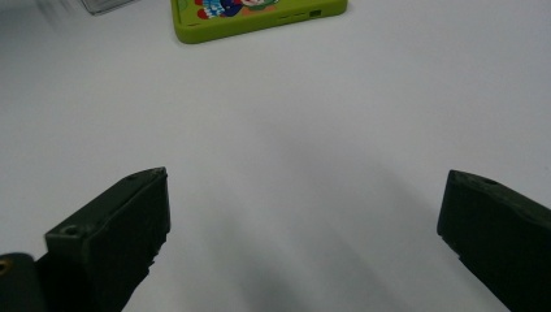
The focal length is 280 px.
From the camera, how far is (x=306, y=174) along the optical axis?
0.155 metres

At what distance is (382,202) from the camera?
0.469 ft

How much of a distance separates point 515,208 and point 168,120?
17.8cm

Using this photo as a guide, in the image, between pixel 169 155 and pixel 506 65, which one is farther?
pixel 506 65

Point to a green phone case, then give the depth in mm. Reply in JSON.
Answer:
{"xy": [260, 16], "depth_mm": 232}

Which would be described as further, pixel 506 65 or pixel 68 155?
pixel 506 65

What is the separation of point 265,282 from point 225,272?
0.019m

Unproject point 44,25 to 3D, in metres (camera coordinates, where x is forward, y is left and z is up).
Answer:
(0.266, 0.218, 0.124)

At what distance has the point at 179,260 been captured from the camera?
132 mm

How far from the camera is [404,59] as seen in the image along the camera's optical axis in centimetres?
20.7

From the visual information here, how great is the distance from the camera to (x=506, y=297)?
0.222ft

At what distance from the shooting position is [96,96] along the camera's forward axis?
20.3cm

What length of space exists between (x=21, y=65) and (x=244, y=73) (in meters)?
0.188

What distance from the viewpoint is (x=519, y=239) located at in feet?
0.207

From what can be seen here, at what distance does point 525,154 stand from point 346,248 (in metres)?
0.116

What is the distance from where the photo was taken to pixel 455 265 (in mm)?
123

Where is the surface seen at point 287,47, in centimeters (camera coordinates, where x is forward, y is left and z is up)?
(22.3, -1.0, 8.6)

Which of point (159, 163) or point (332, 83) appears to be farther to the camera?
point (332, 83)
